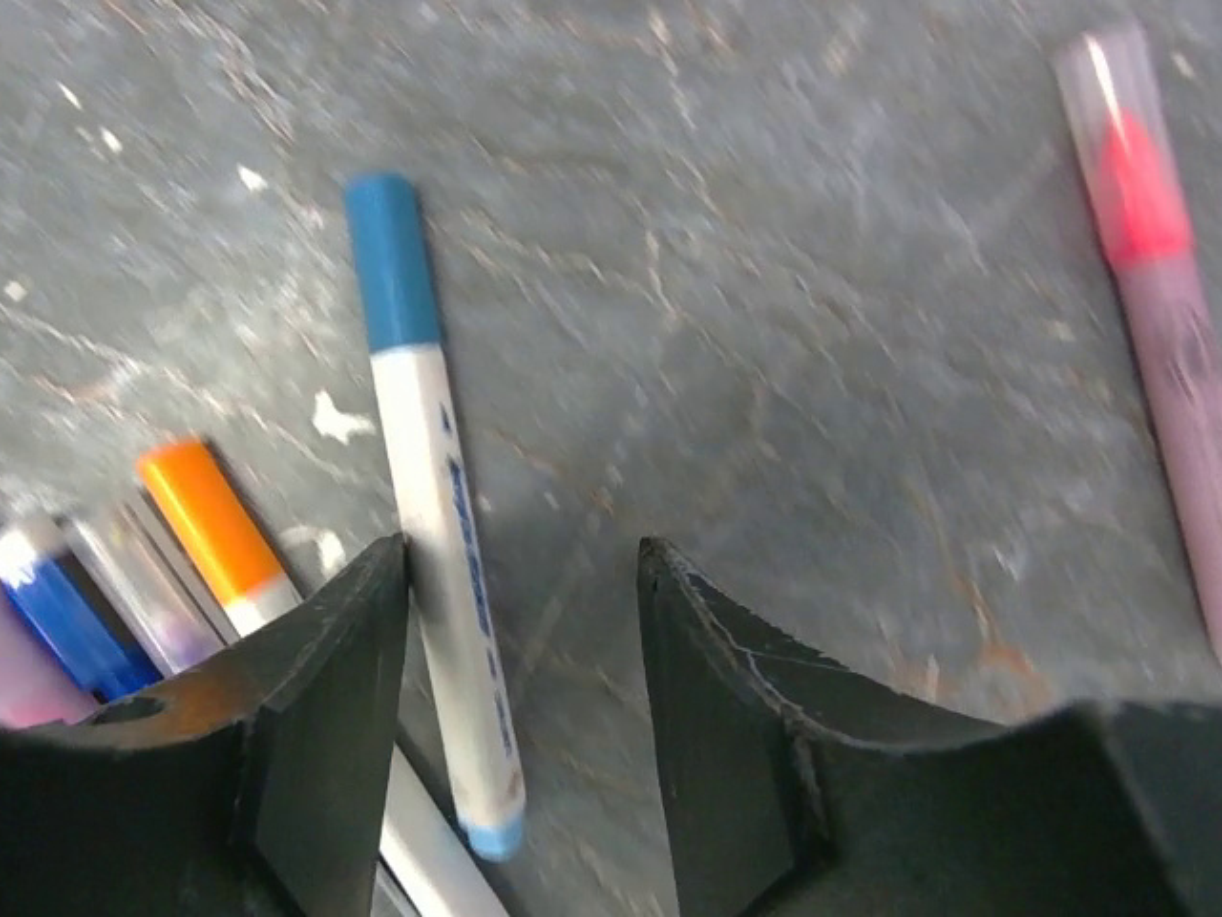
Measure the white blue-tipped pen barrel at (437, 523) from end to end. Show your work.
True size ≈ 12.5 cm
Edge pixels: (374, 175), (499, 861)
Apparent size = √((499 - 374)² + (861 - 175)²) = 697 px
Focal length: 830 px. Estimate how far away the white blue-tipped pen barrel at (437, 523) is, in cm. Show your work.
Depth = focal length × true size / apparent size = 830 × 12.5 / 697 = 14.9 cm
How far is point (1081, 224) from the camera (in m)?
0.15
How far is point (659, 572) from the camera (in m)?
0.12
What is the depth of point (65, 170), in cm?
14.9
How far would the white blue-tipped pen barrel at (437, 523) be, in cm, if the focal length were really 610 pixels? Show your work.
Depth = focal length × true size / apparent size = 610 × 12.5 / 697 = 10.9 cm
